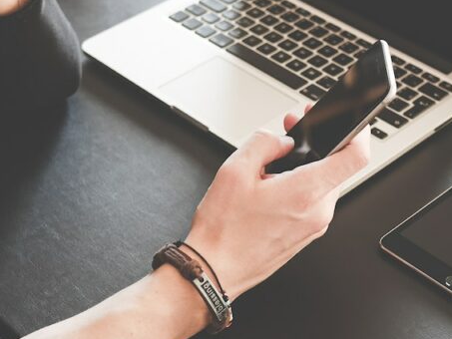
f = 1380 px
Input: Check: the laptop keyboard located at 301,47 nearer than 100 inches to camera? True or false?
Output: true
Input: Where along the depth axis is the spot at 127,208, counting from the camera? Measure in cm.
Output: approximately 110.3 centimeters
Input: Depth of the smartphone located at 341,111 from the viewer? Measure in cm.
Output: approximately 102.8 centimeters
